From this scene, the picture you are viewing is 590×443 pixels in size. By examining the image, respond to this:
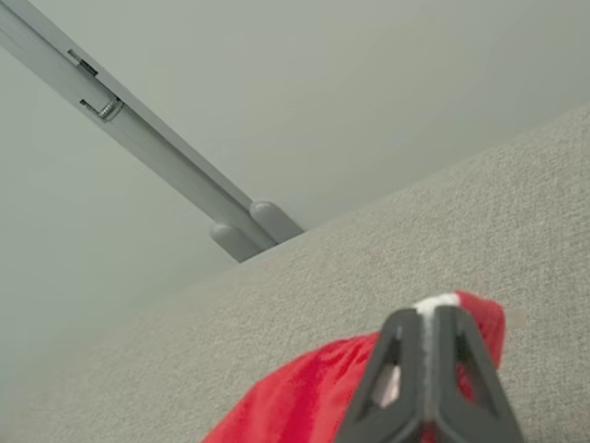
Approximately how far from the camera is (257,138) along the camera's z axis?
68.4 centimetres

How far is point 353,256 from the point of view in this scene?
1.054ft

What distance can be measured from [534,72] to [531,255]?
14.18 inches

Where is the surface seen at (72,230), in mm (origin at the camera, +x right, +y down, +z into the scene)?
(-279, 15, 863)

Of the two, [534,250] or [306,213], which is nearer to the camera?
[534,250]

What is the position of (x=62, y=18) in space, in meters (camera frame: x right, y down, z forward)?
(-0.210, -0.186, 0.637)

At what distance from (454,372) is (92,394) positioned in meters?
0.378

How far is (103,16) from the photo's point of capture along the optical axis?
2.049 ft

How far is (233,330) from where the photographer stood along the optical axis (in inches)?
13.84

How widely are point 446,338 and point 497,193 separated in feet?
0.645

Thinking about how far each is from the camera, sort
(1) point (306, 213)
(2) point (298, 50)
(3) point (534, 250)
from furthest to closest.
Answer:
(1) point (306, 213) → (2) point (298, 50) → (3) point (534, 250)

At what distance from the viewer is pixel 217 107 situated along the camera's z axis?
0.667 metres

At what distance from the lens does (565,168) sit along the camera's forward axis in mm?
254

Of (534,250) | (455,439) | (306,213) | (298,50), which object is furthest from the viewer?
(306,213)

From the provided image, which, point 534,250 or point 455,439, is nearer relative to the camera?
point 455,439

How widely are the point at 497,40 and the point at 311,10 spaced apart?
0.533 ft

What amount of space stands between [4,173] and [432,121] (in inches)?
20.33

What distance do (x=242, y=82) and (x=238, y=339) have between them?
0.354 m

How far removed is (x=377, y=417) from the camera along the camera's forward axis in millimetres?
80

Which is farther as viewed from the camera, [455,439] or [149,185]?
[149,185]

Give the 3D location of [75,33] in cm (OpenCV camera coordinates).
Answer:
(-20.1, -17.5, 64.7)

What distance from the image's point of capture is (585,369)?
177mm

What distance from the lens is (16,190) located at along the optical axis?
32.49 inches
